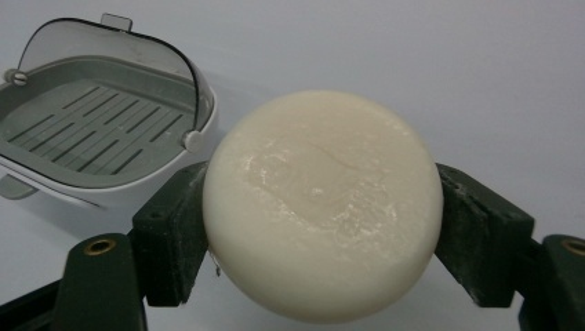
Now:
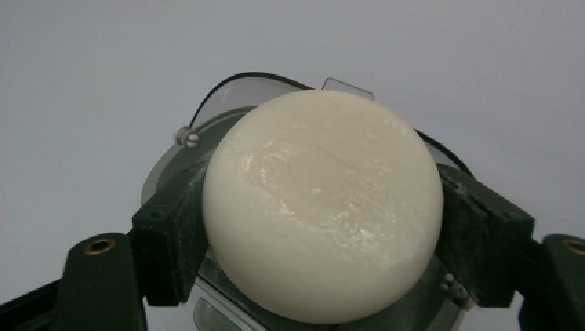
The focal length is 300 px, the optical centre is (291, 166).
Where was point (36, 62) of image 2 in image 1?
out of view
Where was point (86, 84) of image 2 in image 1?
out of view
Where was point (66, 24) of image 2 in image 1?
out of view
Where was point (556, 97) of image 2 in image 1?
[332, 37]
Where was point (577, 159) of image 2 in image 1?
[337, 76]
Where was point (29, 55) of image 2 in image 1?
out of view
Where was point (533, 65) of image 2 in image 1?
[321, 17]
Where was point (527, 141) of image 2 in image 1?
[307, 68]
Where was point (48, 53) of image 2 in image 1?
out of view
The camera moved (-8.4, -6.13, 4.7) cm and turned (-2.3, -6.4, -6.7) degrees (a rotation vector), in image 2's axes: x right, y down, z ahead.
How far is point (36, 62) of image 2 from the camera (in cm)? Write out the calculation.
Match in image 1: out of view, so can't triangulate
Estimated depth ~ 27.4 cm
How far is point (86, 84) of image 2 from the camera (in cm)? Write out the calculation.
Match in image 1: out of view, so can't triangulate
Estimated depth ~ 24.6 cm
